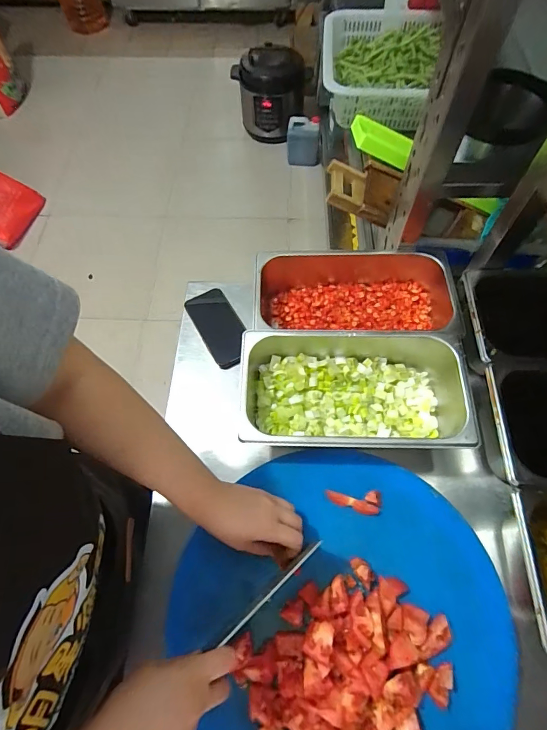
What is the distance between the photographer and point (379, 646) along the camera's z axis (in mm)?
441

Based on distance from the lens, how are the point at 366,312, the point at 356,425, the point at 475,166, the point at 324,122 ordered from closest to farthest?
1. the point at 356,425
2. the point at 366,312
3. the point at 475,166
4. the point at 324,122

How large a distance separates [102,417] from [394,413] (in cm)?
43.3

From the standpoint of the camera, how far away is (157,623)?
49.3 centimetres

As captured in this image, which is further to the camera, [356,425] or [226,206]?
[226,206]

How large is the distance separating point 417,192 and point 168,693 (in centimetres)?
67.9

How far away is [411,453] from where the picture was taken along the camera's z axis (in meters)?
0.59

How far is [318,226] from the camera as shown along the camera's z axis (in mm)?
1922

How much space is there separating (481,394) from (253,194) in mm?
1731

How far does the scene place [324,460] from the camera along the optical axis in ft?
1.86

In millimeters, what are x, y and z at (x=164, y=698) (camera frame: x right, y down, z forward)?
(-94, 288, 338)

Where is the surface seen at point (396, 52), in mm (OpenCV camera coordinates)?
(329, -838, 1051)

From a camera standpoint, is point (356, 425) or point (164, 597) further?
point (356, 425)

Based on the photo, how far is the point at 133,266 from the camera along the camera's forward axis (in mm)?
2372

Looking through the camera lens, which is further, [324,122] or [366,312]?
[324,122]

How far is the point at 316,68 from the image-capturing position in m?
1.95

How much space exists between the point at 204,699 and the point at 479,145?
3.478ft

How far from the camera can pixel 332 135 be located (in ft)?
6.39

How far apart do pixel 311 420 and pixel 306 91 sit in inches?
78.83

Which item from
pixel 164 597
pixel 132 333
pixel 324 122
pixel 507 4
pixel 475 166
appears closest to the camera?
pixel 507 4

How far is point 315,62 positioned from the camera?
1.94m

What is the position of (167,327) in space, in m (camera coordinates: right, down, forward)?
(-0.464, -0.164, 1.714)

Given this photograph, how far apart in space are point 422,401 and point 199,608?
1.427 ft
